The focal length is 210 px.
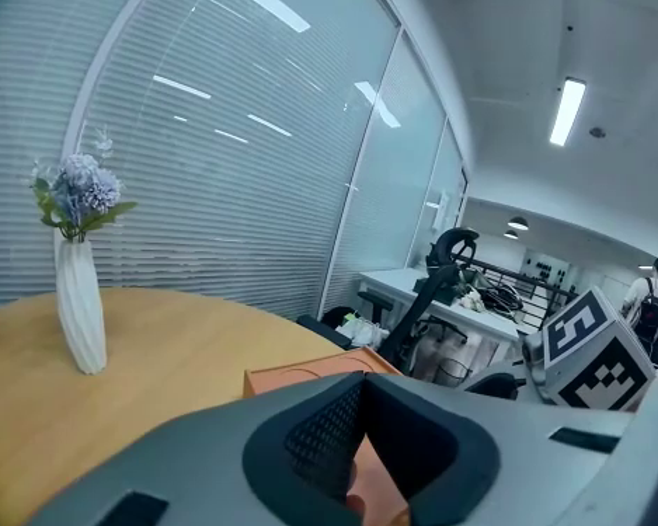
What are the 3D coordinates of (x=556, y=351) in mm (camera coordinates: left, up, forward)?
(-161, -67, 93)

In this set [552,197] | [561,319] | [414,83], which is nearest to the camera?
[561,319]

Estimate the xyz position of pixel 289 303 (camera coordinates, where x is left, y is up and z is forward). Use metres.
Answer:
(0.205, -0.209, 1.093)

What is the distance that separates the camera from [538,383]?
107 mm

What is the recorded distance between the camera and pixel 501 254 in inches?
151.71

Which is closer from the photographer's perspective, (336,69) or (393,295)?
(336,69)

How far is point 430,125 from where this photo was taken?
1518 millimetres

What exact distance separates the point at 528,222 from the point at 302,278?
5042mm

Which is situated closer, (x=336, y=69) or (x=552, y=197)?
(x=336, y=69)

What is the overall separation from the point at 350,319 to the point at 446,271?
2.093ft

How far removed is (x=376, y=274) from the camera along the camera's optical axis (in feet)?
4.85

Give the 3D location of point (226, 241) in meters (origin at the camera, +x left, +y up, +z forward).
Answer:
(0.382, 0.077, 0.773)

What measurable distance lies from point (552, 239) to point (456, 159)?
332.5 centimetres

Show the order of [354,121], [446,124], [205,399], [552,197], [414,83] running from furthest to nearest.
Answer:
1. [552,197]
2. [446,124]
3. [414,83]
4. [354,121]
5. [205,399]

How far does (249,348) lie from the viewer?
18.30 inches

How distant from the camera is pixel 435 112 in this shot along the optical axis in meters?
1.53

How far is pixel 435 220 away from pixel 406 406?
2595 mm

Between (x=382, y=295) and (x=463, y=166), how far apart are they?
2649 mm

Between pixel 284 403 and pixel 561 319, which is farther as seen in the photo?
pixel 561 319

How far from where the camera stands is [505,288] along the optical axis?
1141 mm

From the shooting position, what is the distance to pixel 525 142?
8.087 feet

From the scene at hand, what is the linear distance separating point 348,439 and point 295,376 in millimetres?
264

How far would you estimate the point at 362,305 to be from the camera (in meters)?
1.46
